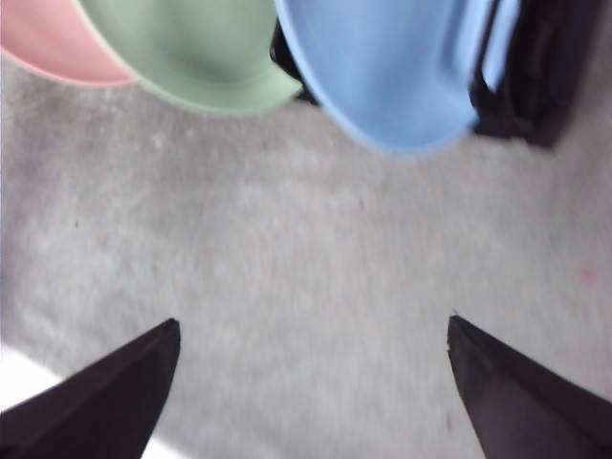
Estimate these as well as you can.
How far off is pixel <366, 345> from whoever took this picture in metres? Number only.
0.328
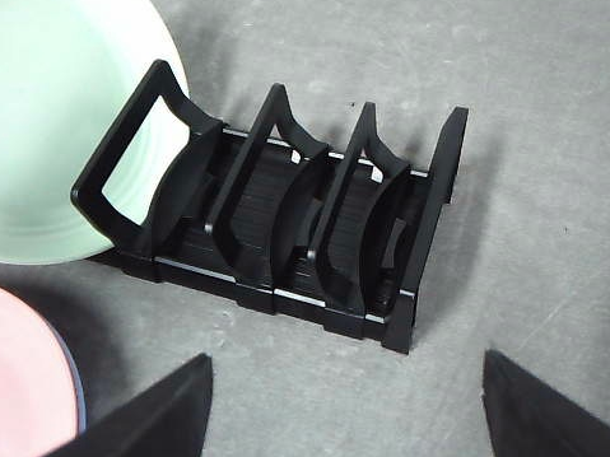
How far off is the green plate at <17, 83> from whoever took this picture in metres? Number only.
0.348
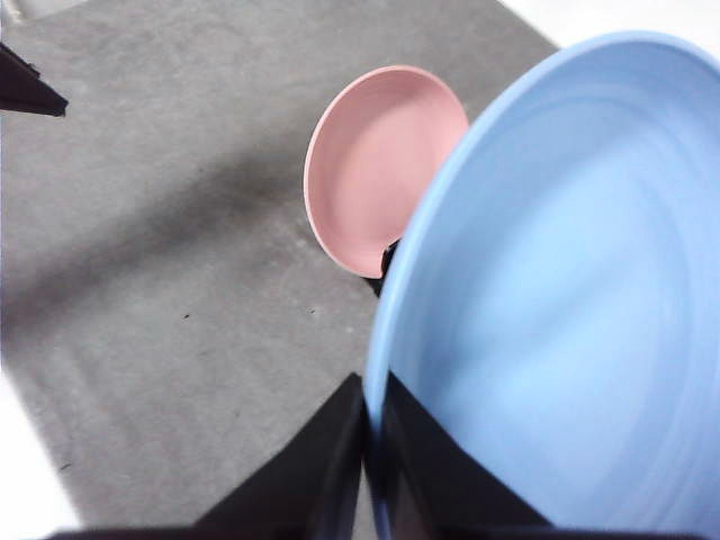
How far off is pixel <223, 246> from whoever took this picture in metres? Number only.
0.540
